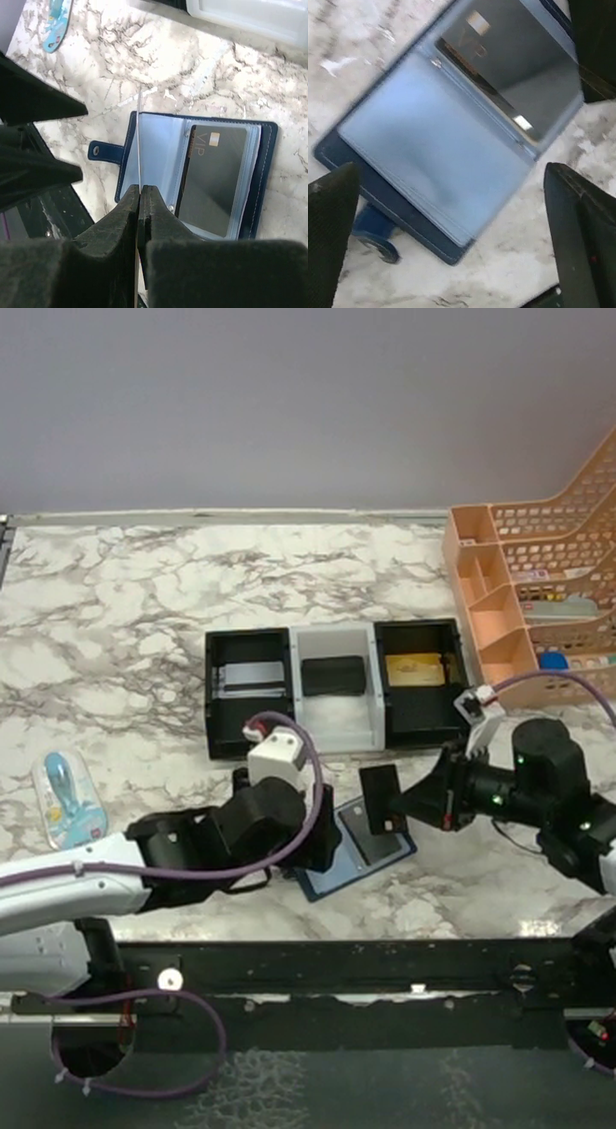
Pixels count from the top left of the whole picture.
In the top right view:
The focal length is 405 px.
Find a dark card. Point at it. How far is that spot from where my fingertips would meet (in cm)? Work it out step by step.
Where the fingertips would meet: pixel (451, 171), depth ≈ 14.9 cm
Dark card: pixel (510, 56), depth ≈ 23.4 cm
Ahead = object depth − fingertip depth = 23.4 − 14.9 = 8.5 cm
Right of the fingertips ≈ 3.0 cm
Down from the fingertips ≈ -5.6 cm
Distance = √(ahead² + right² + down²) = √(8.5² + 3.0² + (-5.6)²) = 10.6 cm
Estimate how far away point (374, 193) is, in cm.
21.3
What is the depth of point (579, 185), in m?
0.116
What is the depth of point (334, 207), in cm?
12.1
